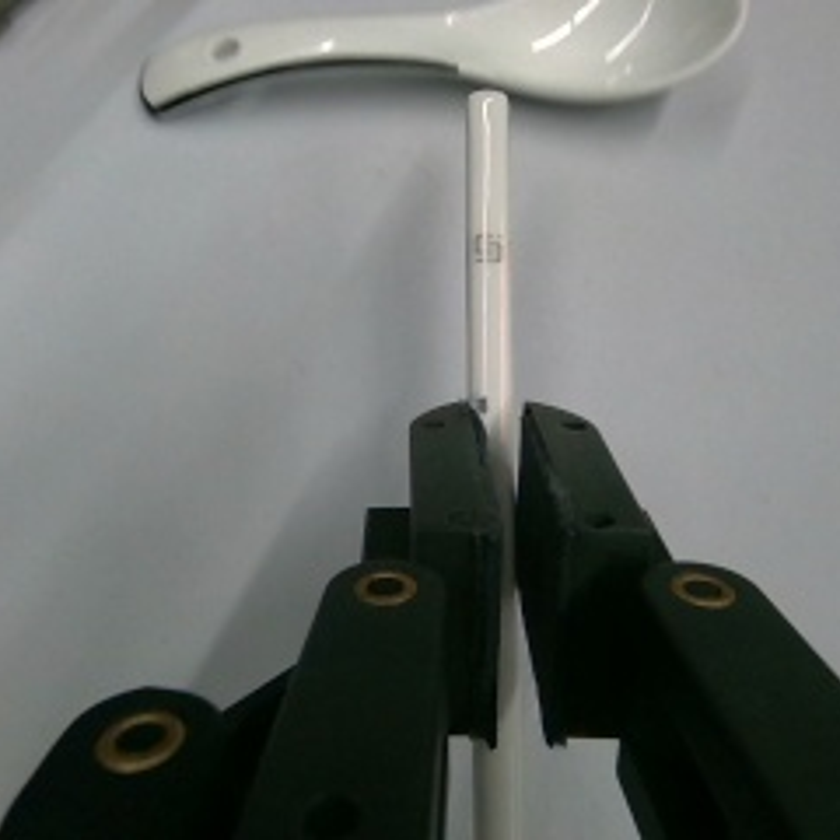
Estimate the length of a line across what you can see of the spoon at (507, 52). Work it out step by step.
Actual size ≈ 12.6 cm
Edge pixels: (151, 58), (725, 49)
Size in the image = √((725 − 151)² + (58 − 49)²) = 574 px
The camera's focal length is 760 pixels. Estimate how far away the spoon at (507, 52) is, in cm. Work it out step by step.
Distance = focal length × actual size / size in the image = 760 × 12.6 / 574 = 16.7 cm
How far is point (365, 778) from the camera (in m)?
0.049
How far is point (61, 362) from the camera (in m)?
0.139
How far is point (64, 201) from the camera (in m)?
0.153
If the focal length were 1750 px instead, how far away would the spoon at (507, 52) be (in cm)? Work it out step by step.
Distance = focal length × actual size / size in the image = 1750 × 12.6 / 574 = 38.4 cm
